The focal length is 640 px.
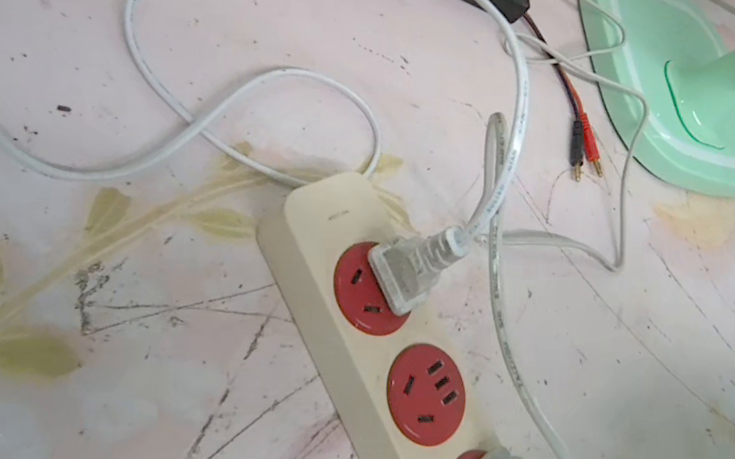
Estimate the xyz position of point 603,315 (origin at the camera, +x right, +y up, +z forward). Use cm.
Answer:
(14.4, -4.8, 37.6)

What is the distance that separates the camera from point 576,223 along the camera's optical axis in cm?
39.4

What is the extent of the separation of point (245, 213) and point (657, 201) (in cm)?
30.9

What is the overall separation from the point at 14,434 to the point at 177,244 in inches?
3.06

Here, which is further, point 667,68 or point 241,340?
point 667,68

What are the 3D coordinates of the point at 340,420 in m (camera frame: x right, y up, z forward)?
(-0.008, -0.072, 0.278)

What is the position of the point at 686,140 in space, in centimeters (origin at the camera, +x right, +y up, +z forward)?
(24.6, 6.5, 45.7)

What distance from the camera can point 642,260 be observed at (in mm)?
413

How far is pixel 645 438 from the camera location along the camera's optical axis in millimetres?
358

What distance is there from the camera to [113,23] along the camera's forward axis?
0.29 meters

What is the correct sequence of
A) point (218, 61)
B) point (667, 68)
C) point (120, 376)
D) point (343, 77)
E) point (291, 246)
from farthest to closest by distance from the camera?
point (667, 68) > point (343, 77) > point (218, 61) > point (291, 246) > point (120, 376)

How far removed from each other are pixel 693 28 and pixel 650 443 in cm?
35.4

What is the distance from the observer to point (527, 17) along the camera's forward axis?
43.4cm

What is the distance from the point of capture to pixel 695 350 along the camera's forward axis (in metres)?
0.41

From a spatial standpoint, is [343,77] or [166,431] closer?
[166,431]

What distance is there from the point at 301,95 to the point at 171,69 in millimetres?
61

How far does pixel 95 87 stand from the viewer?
276 mm

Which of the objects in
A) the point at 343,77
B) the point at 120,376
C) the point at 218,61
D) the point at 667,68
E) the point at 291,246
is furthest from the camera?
the point at 667,68

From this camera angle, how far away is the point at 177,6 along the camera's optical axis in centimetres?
30.7

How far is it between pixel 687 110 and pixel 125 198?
40.7 cm

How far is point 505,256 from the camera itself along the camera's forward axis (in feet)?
1.16

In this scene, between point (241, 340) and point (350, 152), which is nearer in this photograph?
point (241, 340)

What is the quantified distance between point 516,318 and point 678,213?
0.20 meters
